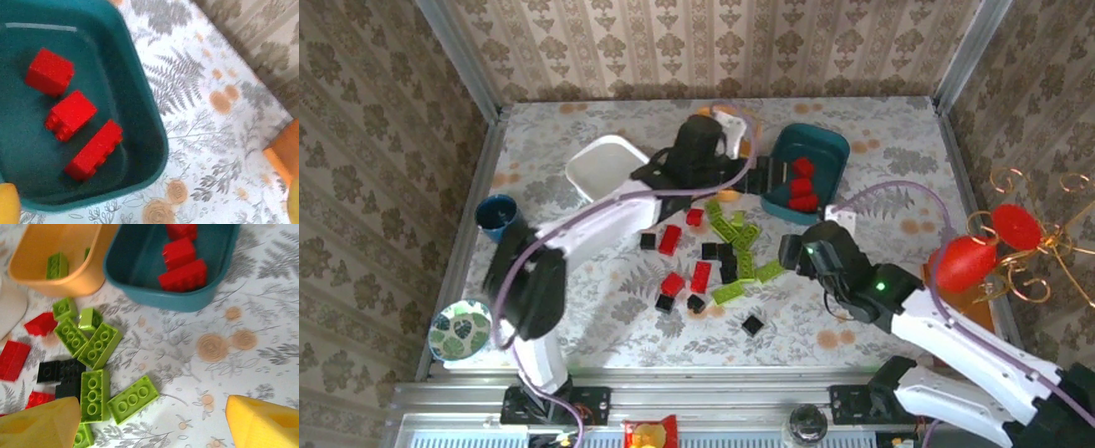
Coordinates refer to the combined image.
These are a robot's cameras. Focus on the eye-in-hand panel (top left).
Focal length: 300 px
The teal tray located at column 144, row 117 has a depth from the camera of 32.7cm.
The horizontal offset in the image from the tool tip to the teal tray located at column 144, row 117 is 0.5cm to the left.
